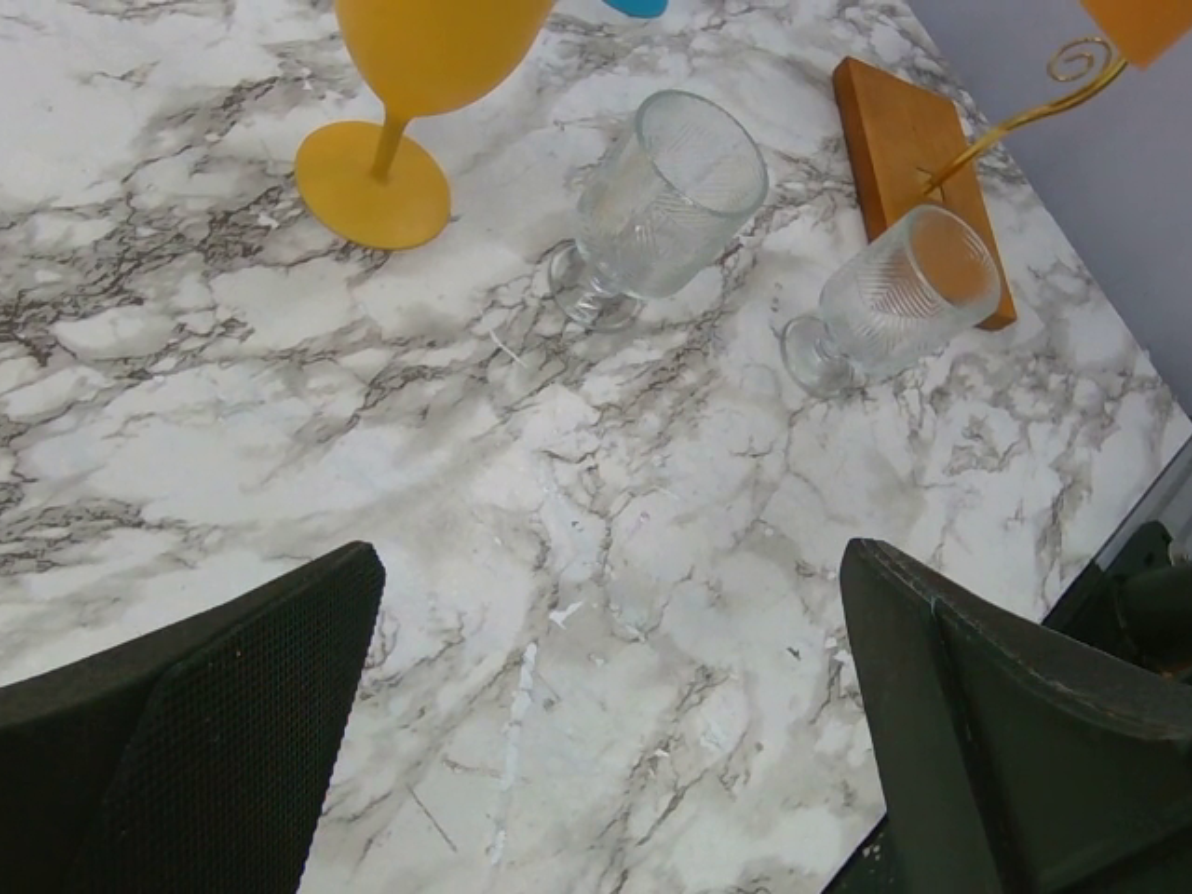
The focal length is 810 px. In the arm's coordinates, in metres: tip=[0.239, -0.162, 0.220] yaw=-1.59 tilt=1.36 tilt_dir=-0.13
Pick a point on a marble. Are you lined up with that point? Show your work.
Marble: pixel (183, 392)
Going straight down, the gripper lands at: (386, 716)
Offset right in the picture ≈ -0.097 m
Offset up in the picture ≈ 0.118 m
Picture right, in the arm's axes = (cos(yaw), sin(yaw)) = (cos(-1.59), sin(-1.59)) = (-0.019, -1.000)
Picture up, in the arm's axes = (-sin(yaw), cos(yaw)) = (1.000, -0.019)
Move = offset right * picture right + offset up * picture up = -0.097 * (-0.019, -1.000) + 0.118 * (1.000, -0.019) = (0.120, 0.095) m
Target = tip + move = (0.239, -0.162) + (0.120, 0.095) = (0.359, -0.067) m
Length of the move = sqrt(0.120^2 + 0.095^2) = 0.153 m
Lined up (within 0.02 m)? 0.153 >= 0.02, so no
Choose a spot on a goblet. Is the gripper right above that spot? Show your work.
Goblet: pixel (434, 51)
Going straight down, the gripper lands at: (386, 716)
Offset right in the picture ≈ -0.037 m, ignoring height (the point only appears right of the landing spot because of the viewpoint)
Offset up in the picture ≈ 0.207 m
Picture right, in the arm's axes = (cos(yaw), sin(yaw)) = (cos(-1.59), sin(-1.59)) = (-0.019, -1.000)
Picture up, in the arm's axes = (-sin(yaw), cos(yaw)) = (1.000, -0.019)
Move = offset right * picture right + offset up * picture up = -0.037 * (-0.019, -1.000) + 0.207 * (1.000, -0.019) = (0.208, 0.033) m
Target = tip + move = (0.239, -0.162) + (0.208, 0.033) = (0.447, -0.129) m
Length of the move = sqrt(0.208^2 + 0.033^2) = 0.211 m
Lined up (within 0.02 m)? 0.211 >= 0.02, so no
